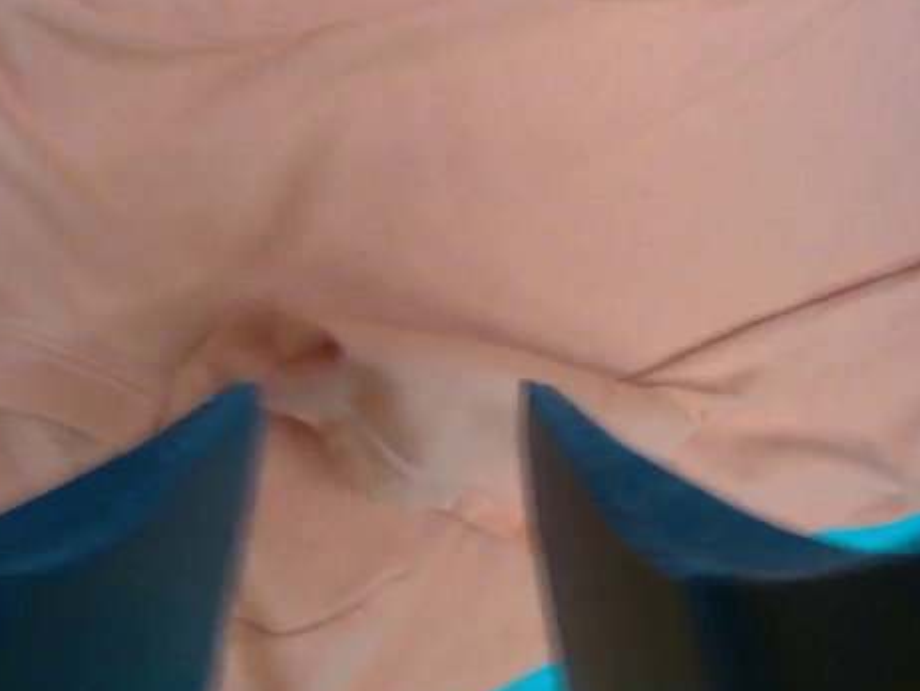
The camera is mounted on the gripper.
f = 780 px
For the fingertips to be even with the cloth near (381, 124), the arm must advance 117 mm.
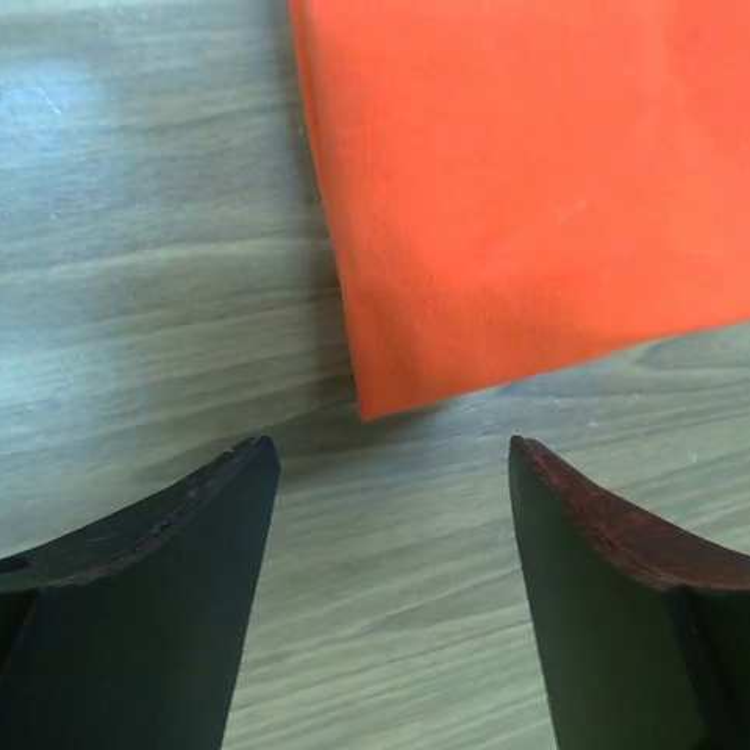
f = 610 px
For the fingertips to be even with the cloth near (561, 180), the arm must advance 54 mm.
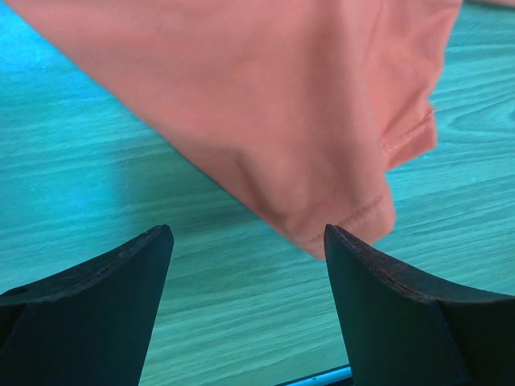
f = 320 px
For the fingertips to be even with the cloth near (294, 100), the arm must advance 59 mm.
